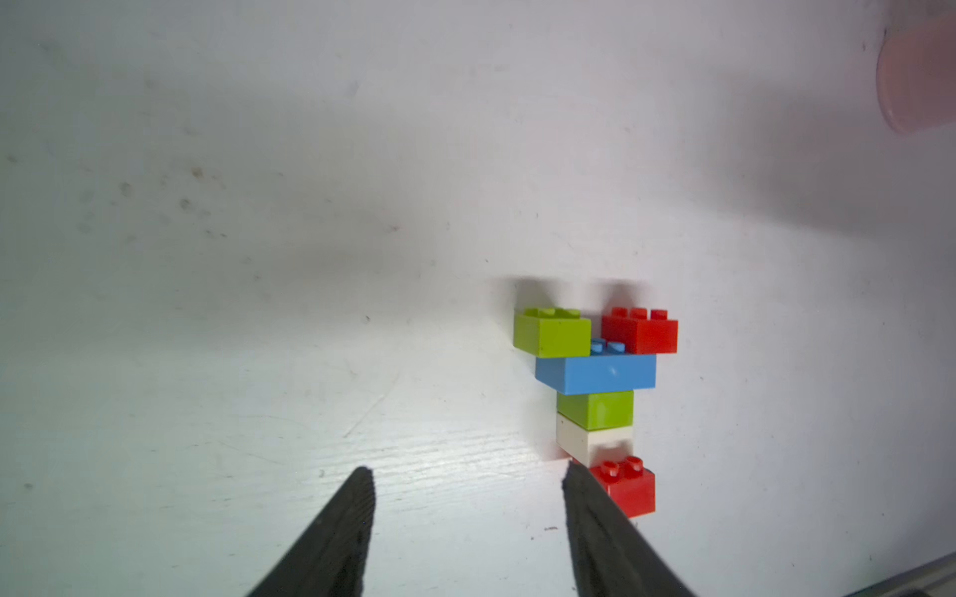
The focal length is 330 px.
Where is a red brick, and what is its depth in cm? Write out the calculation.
Position in the image: (629, 490)
Edge pixels: (611, 461), (654, 511)
Apparent size = √((654 - 611)² + (511 - 461)²) = 66 px
Physical size ≈ 3.7 cm
Depth = focal length × physical size / apparent size = 330 × 3.7 / 66 = 18.5 cm
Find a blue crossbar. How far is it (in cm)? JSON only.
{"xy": [594, 373], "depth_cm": 18.0}
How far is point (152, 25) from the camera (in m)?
0.148
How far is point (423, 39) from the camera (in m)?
0.182
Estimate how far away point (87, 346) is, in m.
0.142
